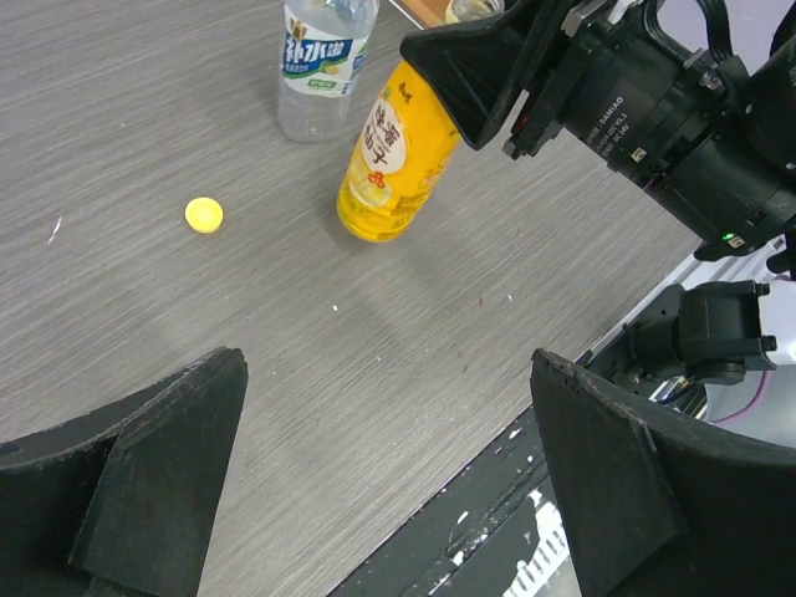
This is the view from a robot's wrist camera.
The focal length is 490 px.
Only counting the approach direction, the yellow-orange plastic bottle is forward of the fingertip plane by 20.5 cm.
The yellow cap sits 34.2 cm from the gripper's fingertips.
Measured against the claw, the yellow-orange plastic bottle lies right.
